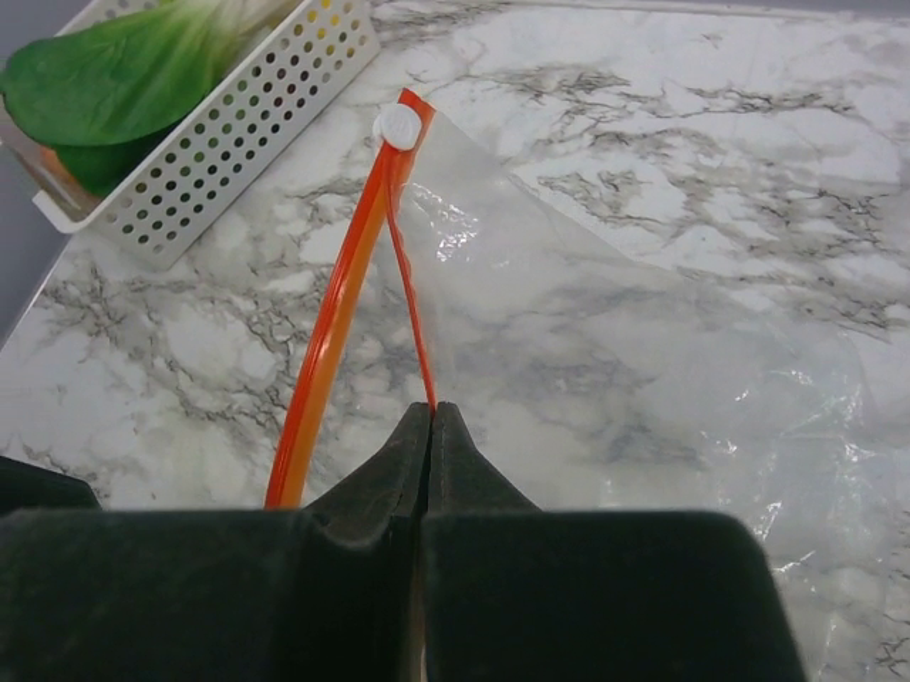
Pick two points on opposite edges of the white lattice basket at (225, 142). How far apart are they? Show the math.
True size ≈ 27.9 cm
Opposite edges: (79, 230), (379, 46)
Size in the image = sqrt((379 - 79)^2 + (230 - 46)^2) = 352 px
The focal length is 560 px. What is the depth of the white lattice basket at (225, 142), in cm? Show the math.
Depth = focal length * true size / size in the image = 560 * 27.9 / 352 = 44.4 cm
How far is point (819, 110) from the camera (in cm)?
35.9
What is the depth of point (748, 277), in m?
0.332
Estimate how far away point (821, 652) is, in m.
0.260
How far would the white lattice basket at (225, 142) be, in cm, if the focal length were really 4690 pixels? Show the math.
Depth = focal length * true size / size in the image = 4690 * 27.9 / 352 = 371.7 cm
